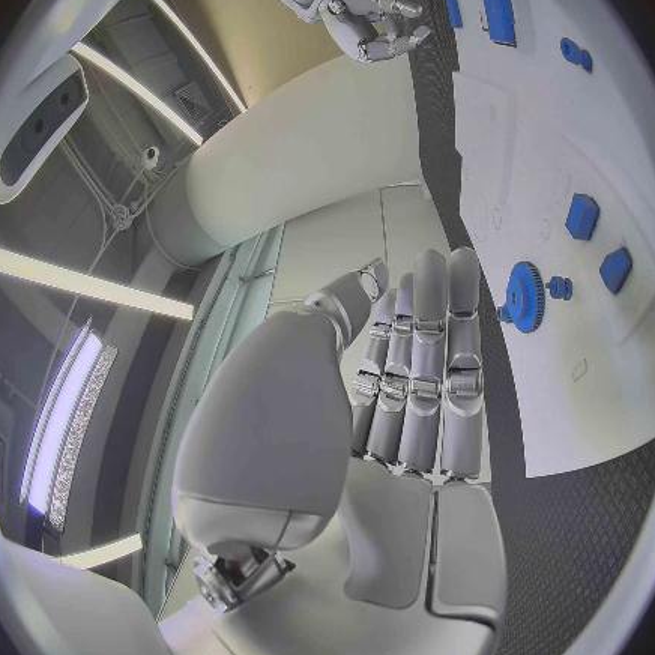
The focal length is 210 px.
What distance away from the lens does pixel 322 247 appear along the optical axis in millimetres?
1356

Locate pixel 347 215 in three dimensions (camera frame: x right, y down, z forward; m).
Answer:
(0.149, -0.658, 1.415)

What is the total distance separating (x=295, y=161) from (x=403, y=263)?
759 millimetres

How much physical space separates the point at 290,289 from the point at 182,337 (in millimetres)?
833

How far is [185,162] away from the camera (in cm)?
109.5

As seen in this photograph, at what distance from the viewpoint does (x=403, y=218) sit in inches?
49.35

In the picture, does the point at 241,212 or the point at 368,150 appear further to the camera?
the point at 241,212

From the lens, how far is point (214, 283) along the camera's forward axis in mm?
1405

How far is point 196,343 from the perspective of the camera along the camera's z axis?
1299mm

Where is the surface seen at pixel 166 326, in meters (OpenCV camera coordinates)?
(-1.289, -0.017, 1.332)

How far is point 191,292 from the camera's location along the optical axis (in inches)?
55.98

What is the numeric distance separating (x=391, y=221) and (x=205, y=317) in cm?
142.7

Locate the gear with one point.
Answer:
(526, 295)

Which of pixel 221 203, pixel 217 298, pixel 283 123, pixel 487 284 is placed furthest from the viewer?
pixel 217 298

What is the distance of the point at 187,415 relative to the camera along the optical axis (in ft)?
3.819

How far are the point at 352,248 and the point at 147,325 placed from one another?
1612 millimetres

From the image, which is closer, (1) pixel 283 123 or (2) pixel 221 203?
(1) pixel 283 123

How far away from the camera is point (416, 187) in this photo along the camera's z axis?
1.343 meters
